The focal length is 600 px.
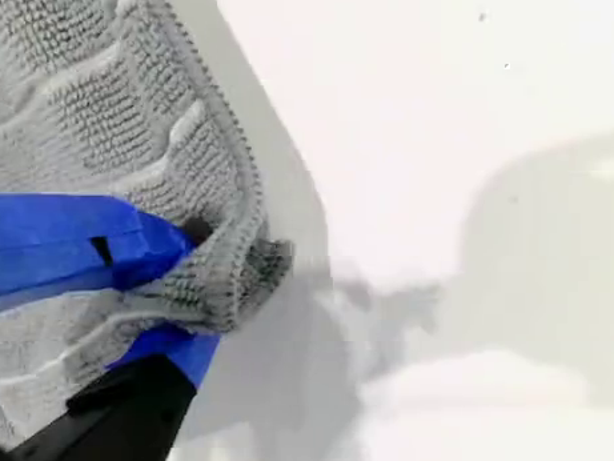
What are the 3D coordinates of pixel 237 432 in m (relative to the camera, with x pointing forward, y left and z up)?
(0.186, 0.021, -0.062)

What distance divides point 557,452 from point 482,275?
4.8 centimetres

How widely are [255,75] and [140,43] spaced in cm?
2.8

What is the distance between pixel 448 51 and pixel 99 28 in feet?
0.252

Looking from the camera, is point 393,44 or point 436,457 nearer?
point 393,44

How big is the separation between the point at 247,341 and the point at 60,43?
0.093m

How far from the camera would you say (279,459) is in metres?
0.184

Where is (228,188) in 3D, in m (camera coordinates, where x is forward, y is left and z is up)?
(0.135, 0.018, 0.009)

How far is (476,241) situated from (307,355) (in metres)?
0.057

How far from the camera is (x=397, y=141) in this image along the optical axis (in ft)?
0.455

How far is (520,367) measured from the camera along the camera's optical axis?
14.8 centimetres

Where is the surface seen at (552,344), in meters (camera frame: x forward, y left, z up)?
(0.143, -0.056, -0.026)

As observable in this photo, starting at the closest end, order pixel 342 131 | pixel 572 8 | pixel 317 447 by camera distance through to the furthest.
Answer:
pixel 572 8
pixel 342 131
pixel 317 447

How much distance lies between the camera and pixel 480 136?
0.132 meters

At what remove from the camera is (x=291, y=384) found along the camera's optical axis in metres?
0.173

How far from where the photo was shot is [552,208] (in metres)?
0.132

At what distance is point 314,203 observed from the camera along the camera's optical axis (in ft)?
0.497

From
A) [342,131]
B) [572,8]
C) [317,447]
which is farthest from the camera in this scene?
[317,447]

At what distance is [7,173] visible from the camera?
0.499ft

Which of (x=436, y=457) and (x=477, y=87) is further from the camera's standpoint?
(x=436, y=457)

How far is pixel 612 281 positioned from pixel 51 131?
13.2 cm

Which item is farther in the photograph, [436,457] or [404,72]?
[436,457]

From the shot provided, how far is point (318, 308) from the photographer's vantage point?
162mm
